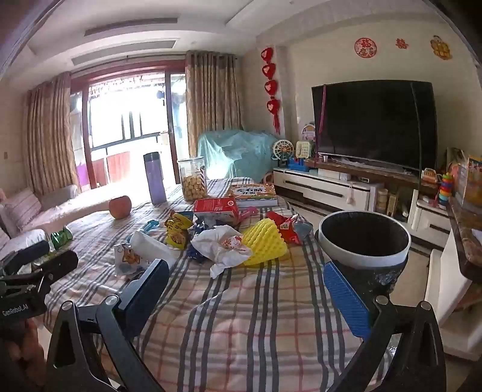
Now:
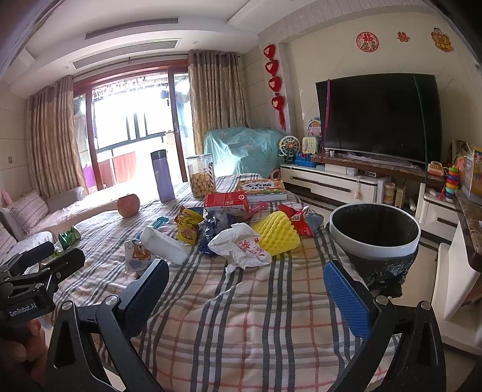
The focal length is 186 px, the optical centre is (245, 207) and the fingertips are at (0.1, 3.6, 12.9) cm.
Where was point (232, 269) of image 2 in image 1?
[217, 271]
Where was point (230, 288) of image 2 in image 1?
[217, 294]
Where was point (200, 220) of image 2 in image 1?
[189, 225]
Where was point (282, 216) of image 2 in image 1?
[270, 223]
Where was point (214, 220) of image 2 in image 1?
[203, 226]
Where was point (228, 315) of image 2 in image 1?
[214, 321]
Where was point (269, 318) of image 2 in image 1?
[254, 325]
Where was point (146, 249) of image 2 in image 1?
[135, 253]
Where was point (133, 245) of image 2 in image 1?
[123, 249]
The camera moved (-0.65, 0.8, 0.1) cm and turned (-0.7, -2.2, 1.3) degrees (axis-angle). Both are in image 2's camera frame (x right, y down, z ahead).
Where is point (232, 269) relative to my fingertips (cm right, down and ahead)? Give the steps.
Same point in image 1: (217, 271)
Lens distortion: small
Without the rotation = (217, 271) rotated by (0.7, 2.2, -1.3) degrees = (226, 269)
Shift in x = 226 - 232 = -6 px, too small to triangulate
Depth ≈ 26.3 cm
Right of the camera ≈ -1.8 cm
Down from the camera ≈ 9.1 cm
Offset = (right, down, depth) - fingertips = (-1.8, 9.1, 26.3) - (0.1, 3.6, 12.9) = (-1.9, 5.5, 13.4) cm
If I closed now, would that point be between the fingertips? no
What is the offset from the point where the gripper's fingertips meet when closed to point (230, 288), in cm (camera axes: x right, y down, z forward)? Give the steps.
Same point in image 1: (217, 294)
Lens distortion: small
Without the rotation = (217, 294) rotated by (0.7, 2.2, -1.3) degrees = (226, 291)
Shift in x = 226 - 230 = -4 px, too small to triangulate
Depth ≈ 24.1 cm
Right of the camera ≈ -2.0 cm
Down from the camera ≈ 11.2 cm
Offset = (right, down, depth) - fingertips = (-2.0, 11.2, 24.1) - (0.1, 3.6, 12.9) = (-2.1, 7.6, 11.2) cm
If I closed now, would that point be between the fingertips? no
